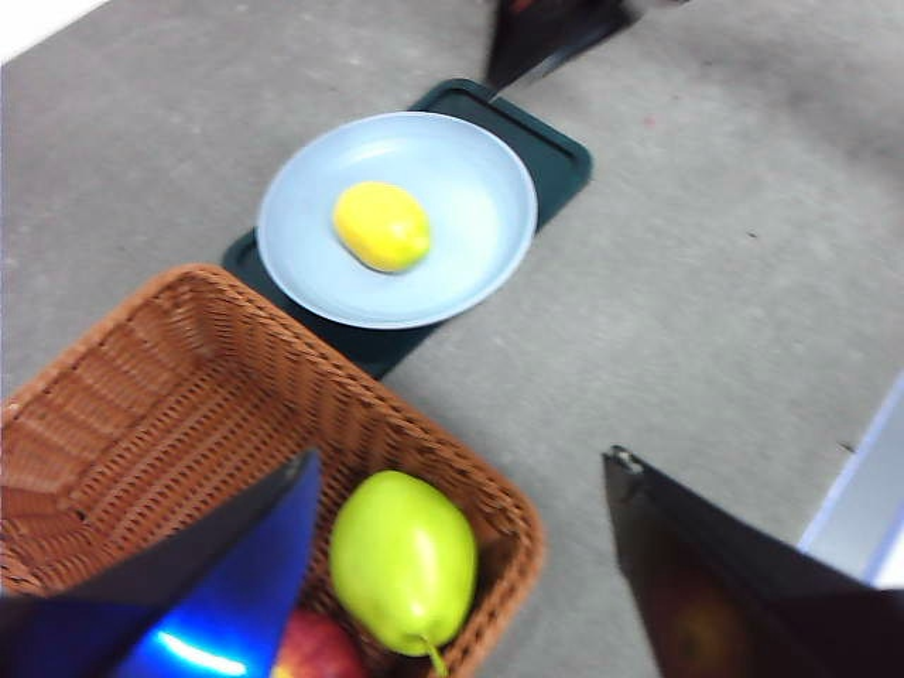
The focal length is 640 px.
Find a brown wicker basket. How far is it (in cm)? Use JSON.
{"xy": [171, 397], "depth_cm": 42.5}
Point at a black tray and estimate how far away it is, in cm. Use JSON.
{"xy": [558, 141], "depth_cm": 51.8}
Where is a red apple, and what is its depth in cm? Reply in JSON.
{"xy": [318, 651], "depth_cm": 5.5}
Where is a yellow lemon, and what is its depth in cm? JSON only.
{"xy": [379, 228], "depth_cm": 43.1}
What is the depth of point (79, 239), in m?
0.510
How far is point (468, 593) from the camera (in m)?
0.308
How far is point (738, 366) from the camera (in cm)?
42.0
